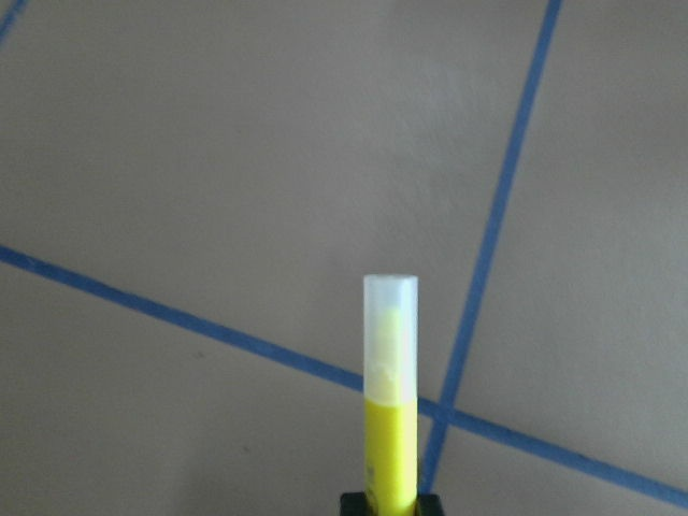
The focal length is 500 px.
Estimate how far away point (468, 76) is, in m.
0.435
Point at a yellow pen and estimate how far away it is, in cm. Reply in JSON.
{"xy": [390, 295], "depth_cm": 12.5}
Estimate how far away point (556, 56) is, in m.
0.438
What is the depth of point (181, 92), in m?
0.452
